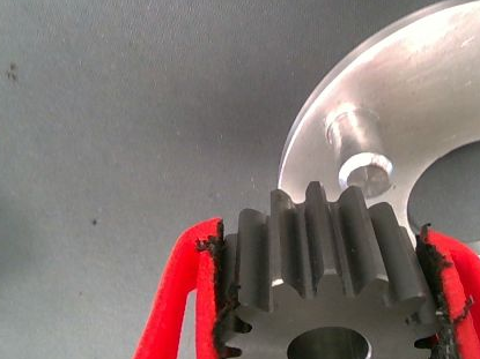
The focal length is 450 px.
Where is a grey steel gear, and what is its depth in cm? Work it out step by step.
Location: (323, 281)
Edge pixels: (224, 292), (429, 292)
Size in pixels = 429 − 224 = 205 px
Physical size ≈ 3.5 cm
Depth = focal length × physical size ÷ size in pixels = 450 × 3.5 ÷ 205 = 7.7 cm
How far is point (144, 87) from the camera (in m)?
0.137
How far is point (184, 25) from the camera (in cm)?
12.8
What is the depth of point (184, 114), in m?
0.142
